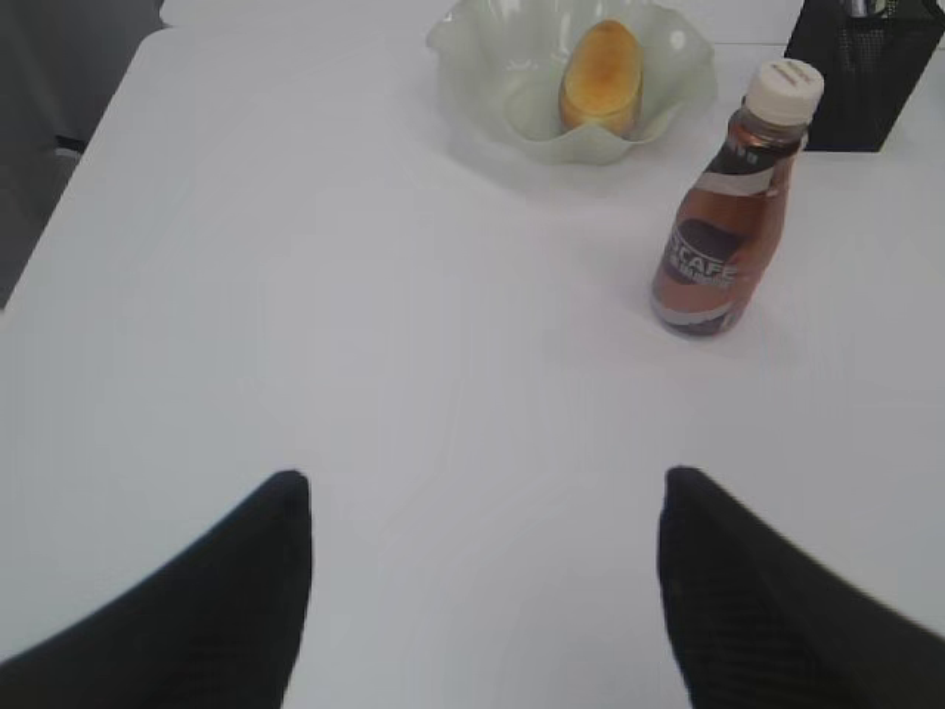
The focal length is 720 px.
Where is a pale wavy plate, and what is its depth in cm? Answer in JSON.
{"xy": [473, 61], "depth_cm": 55.3}
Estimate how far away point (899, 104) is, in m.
0.52
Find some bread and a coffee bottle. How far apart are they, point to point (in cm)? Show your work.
Bread: pixel (601, 76), depth: about 49.9 cm
Coffee bottle: pixel (731, 207), depth: about 36.6 cm
Gap in the image plane: about 12.0 cm
Depth gap = 49.9 - 36.6 = 13.3 cm
Distance = sqrt(gap in the image plane^2 + depth gap^2) = sqrt(12.0^2 + 13.3^2) = 17.9 cm
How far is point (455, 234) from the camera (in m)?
0.48
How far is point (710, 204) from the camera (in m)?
0.37
